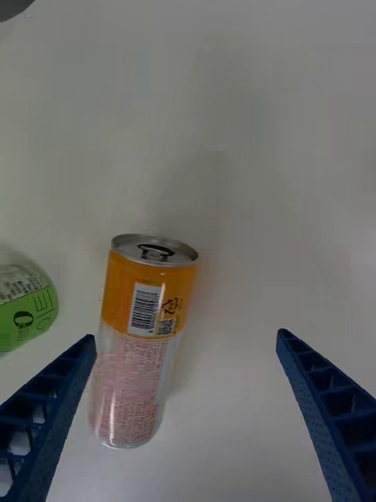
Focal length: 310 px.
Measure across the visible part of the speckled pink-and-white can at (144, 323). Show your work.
Physical size ≈ 13.3 cm
Edges: (127, 447), (156, 237)
Size in the image = √((156 − 127)² + (447 − 237)²) = 212 px
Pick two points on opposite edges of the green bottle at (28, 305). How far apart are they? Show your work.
Physical size ≈ 6.7 cm
Edges: (28, 258), (28, 341)
Size in the image = 341 − 258 = 83 px
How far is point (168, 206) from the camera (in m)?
0.201
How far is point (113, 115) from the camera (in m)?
0.201
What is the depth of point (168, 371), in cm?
18.7
